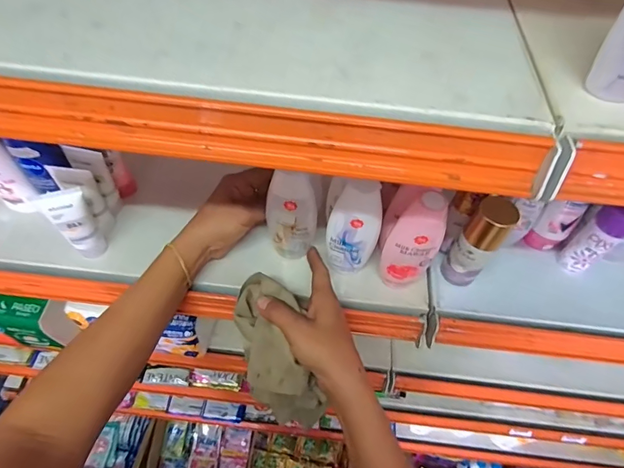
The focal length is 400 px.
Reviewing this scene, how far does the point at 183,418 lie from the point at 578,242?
0.970 m

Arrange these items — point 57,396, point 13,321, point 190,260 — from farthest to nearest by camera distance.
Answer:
point 13,321 > point 190,260 > point 57,396

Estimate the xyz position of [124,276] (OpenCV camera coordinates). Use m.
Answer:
(-0.211, 0.047, 0.447)

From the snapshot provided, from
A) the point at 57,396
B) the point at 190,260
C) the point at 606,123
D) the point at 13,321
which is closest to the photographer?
the point at 606,123

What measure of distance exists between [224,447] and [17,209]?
120.5cm

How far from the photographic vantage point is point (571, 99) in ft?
0.770

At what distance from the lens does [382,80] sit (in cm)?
23.3

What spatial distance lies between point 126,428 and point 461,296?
55.50 inches

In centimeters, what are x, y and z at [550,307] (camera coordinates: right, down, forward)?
(25.5, 7.8, 43.1)

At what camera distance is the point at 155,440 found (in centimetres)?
134.6

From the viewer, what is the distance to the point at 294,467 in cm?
128.5

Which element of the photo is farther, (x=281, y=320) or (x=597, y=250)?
(x=597, y=250)

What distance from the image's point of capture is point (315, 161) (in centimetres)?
23.5

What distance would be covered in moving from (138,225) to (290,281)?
0.198 meters

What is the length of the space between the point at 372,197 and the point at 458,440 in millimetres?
895

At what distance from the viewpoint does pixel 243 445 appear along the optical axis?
4.577 feet

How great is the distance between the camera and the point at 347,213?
14.29 inches

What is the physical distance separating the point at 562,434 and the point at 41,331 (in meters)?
0.912

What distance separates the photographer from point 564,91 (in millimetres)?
239

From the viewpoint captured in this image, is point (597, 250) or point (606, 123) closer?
point (606, 123)

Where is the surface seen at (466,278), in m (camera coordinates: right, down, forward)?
(0.166, 0.048, 0.432)

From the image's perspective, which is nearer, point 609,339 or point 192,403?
point 609,339

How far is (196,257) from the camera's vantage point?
401 mm
